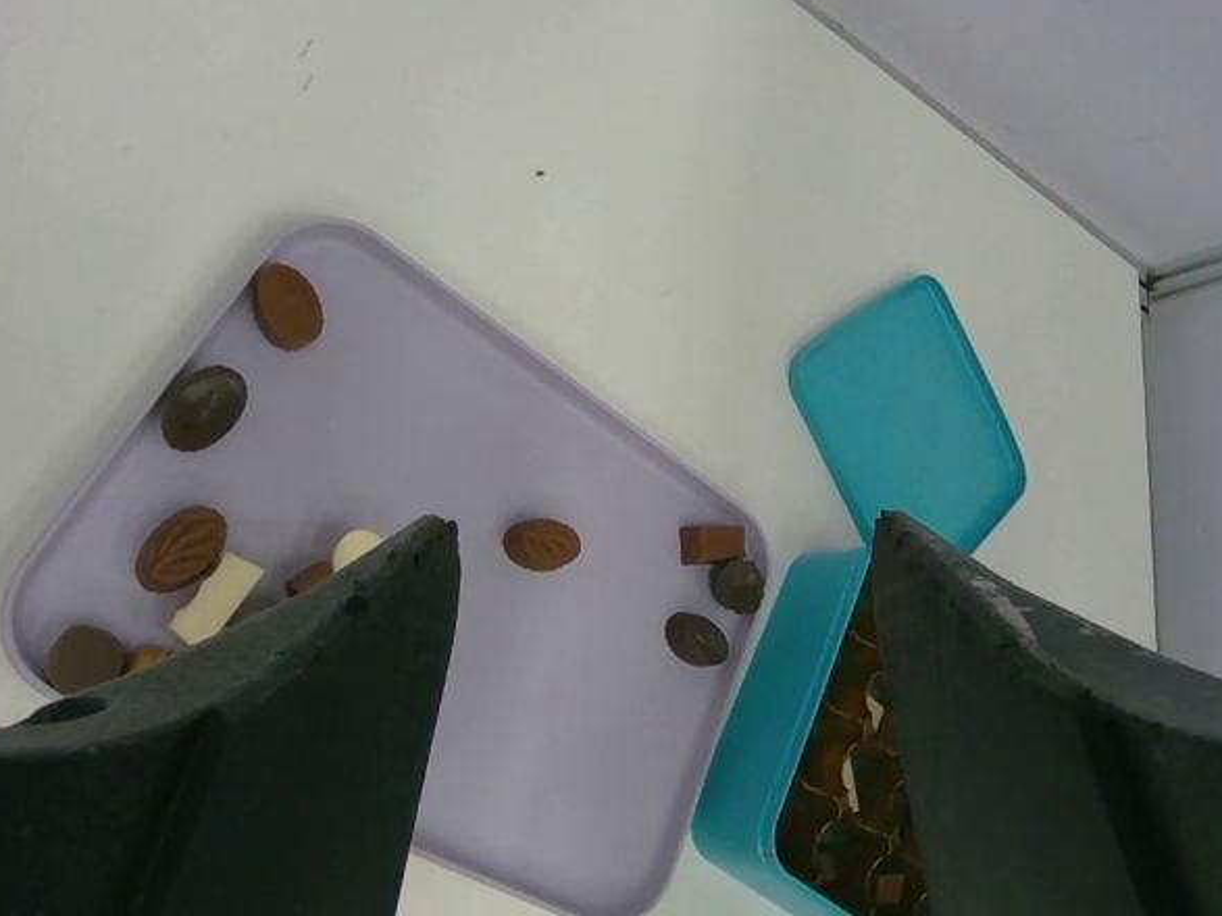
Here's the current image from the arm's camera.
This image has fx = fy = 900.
> In a left-to-right mirrored copy of this picture, which half holds the lid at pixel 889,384: left or right?
left
> With the camera held level facing south, which way from centre lies the lid, west or east?
west
> If the robot kept only the left half of the image, would the part of the lilac tray at pixel 411,421 still be visible?
yes
